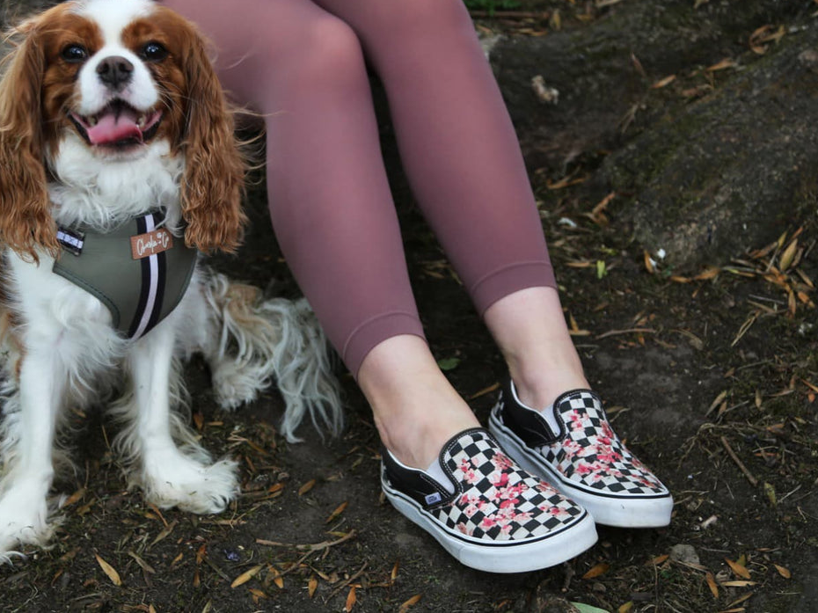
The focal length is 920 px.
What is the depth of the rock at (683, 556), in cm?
196.0
